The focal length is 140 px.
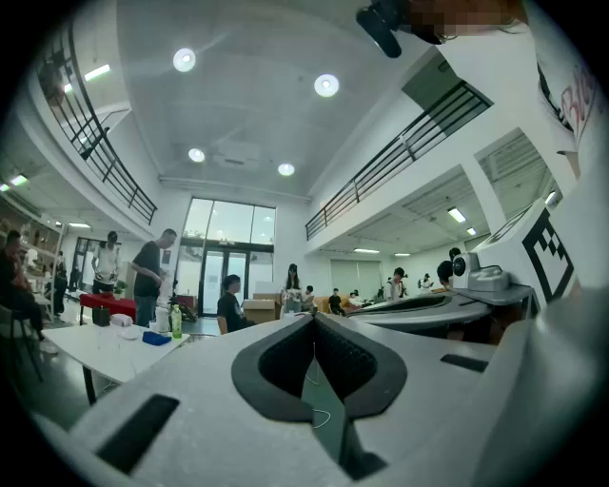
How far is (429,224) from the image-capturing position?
126.33 inches

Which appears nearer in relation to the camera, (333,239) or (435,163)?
(435,163)

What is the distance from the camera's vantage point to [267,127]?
3394 mm

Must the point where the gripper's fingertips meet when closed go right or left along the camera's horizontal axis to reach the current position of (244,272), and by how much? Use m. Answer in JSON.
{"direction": "left", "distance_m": 2.343}

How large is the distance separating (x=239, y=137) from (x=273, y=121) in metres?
1.20

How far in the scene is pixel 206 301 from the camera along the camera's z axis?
158.61 inches

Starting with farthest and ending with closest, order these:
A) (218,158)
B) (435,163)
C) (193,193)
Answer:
(193,193) > (218,158) > (435,163)

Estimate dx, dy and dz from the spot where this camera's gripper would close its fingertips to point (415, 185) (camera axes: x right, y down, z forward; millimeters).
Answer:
(1643, -972, 1763)

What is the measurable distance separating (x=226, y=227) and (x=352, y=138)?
5275 millimetres

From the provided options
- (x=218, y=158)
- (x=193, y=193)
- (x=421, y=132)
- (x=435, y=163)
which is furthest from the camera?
(x=193, y=193)

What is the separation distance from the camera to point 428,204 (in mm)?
2410

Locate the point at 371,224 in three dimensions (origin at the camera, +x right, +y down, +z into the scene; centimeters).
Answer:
(162.2, -48.8, 360.5)

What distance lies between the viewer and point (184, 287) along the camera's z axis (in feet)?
12.45

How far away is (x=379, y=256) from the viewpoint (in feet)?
23.50

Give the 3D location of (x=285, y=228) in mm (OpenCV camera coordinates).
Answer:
(-955, -587, 5673)

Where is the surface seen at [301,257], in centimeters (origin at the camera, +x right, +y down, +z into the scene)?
(-33.7, 54.0, 554.4)

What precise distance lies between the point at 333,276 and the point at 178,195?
7086 millimetres

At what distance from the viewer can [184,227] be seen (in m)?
4.34

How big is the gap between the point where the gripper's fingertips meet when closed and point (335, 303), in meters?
5.47

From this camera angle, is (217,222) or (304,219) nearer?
(217,222)

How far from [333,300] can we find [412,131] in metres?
5.35

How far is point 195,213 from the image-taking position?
4.68 m

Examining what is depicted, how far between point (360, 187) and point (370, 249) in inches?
98.70

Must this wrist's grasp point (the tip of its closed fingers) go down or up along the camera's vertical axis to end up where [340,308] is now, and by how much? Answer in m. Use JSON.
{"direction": "down", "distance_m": 2.336}

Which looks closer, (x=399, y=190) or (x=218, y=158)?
(x=399, y=190)

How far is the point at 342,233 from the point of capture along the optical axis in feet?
11.97

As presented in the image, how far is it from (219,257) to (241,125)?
4.36m
